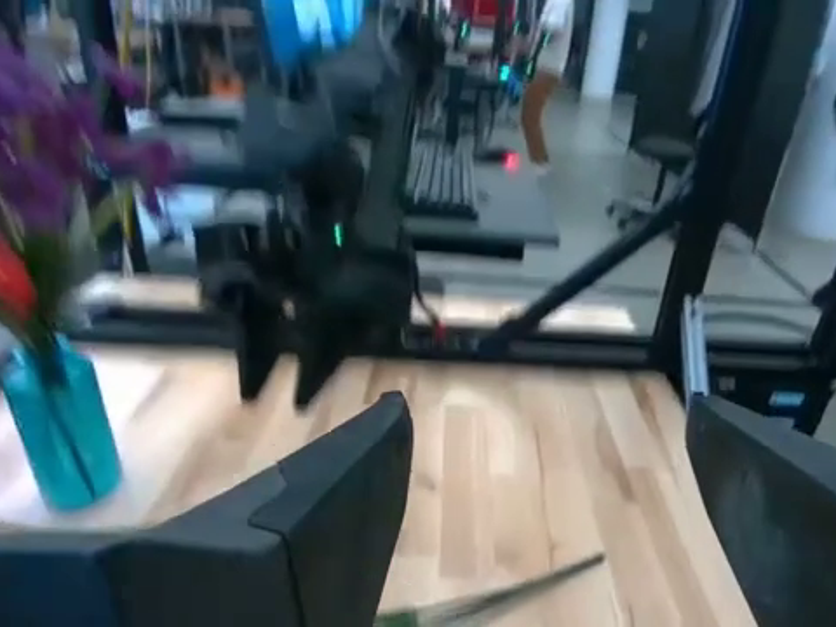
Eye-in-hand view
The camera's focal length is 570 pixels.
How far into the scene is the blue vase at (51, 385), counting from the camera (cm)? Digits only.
40.2
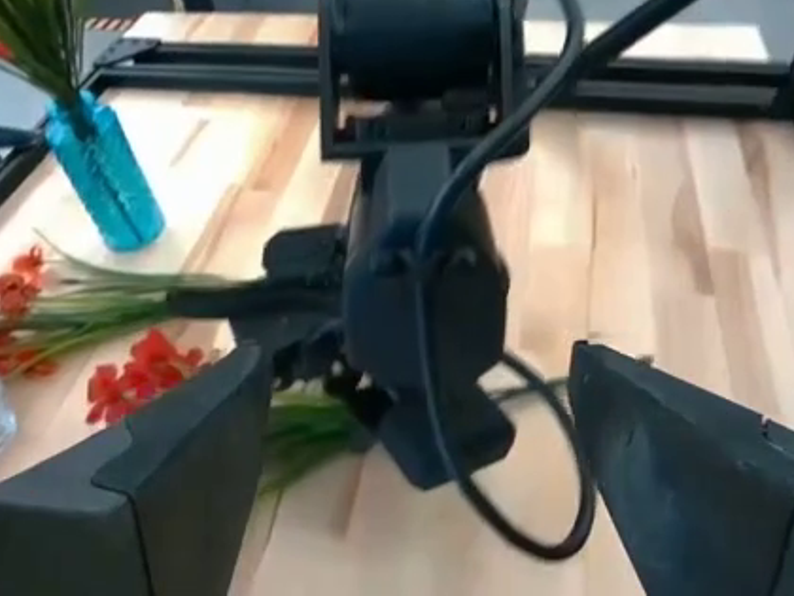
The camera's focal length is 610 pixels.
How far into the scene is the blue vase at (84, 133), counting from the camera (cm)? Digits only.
45.2
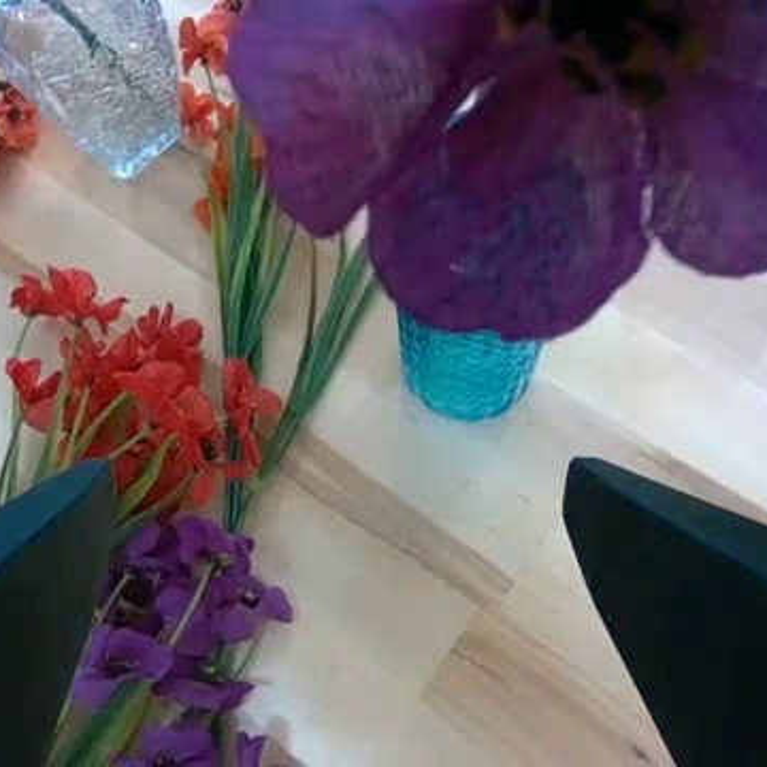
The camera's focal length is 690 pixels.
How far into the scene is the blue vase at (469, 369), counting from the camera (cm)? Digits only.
23.8
